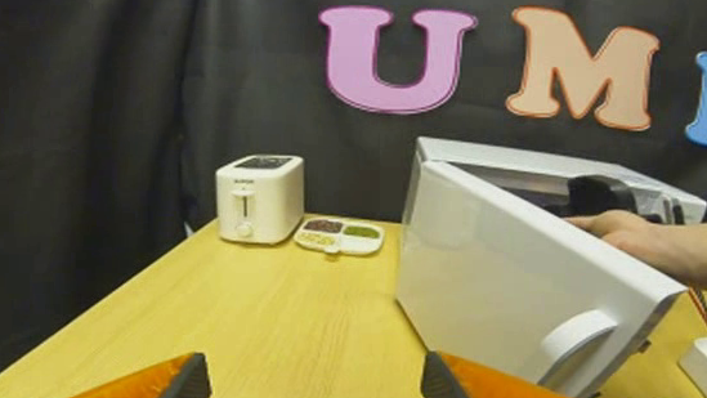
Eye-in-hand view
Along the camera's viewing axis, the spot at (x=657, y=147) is 743 millimetres out.
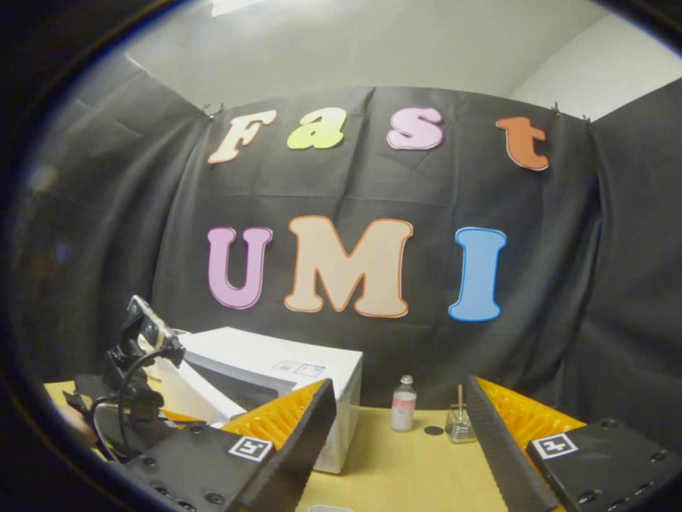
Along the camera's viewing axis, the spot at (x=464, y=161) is 719 millimetres out.
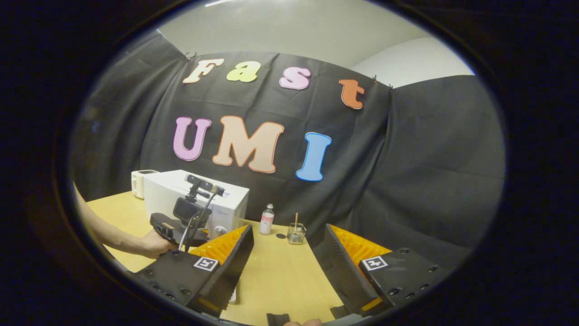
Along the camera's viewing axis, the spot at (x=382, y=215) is 652 millimetres out.
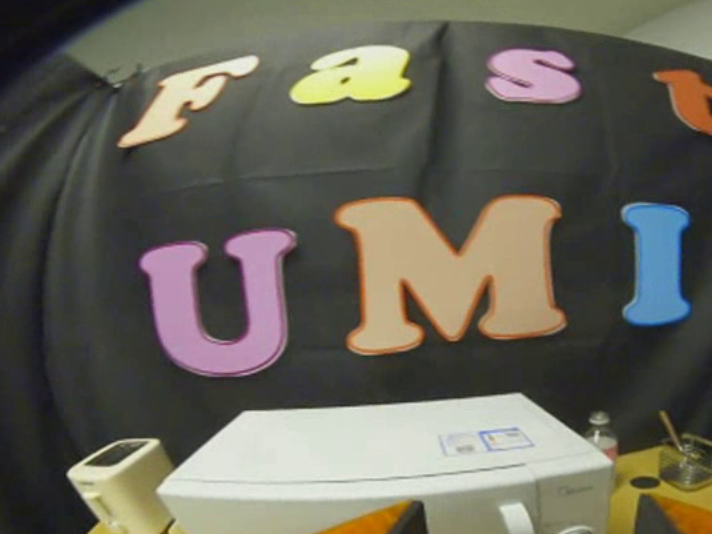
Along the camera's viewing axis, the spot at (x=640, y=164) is 645 millimetres out.
